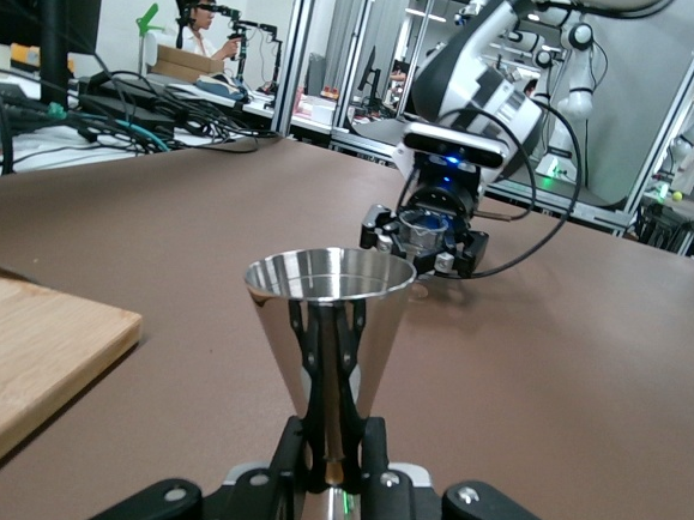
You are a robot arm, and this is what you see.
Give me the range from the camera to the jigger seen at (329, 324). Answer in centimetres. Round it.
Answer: 12 centimetres
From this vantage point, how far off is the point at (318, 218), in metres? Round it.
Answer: 0.67 metres
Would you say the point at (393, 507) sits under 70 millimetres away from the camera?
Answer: nope
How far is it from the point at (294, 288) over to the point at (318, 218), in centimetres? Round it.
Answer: 52 centimetres
